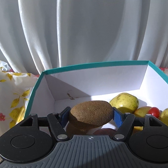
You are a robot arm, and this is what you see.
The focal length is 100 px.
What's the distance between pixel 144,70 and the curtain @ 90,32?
approximately 214 millimetres
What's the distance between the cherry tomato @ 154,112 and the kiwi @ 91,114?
approximately 122 millimetres
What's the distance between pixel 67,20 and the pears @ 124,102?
approximately 276 millimetres
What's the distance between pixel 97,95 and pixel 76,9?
approximately 276 millimetres
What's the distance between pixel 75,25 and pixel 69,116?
approximately 273 millimetres
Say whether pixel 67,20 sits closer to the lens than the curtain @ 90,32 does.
yes
